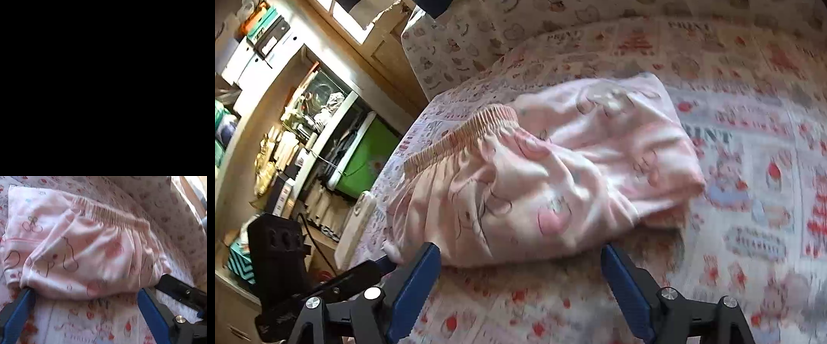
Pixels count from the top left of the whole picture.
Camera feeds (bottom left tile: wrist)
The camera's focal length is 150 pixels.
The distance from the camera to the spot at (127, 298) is 183 millimetres.
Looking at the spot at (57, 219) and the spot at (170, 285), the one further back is the spot at (170, 285).
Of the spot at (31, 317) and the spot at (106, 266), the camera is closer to the spot at (31, 317).
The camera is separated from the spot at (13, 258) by 98 millimetres.
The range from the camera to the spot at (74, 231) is 125 millimetres.
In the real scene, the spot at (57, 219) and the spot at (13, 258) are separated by 57 millimetres, point to point.
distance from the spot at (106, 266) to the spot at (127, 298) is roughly 71 millimetres
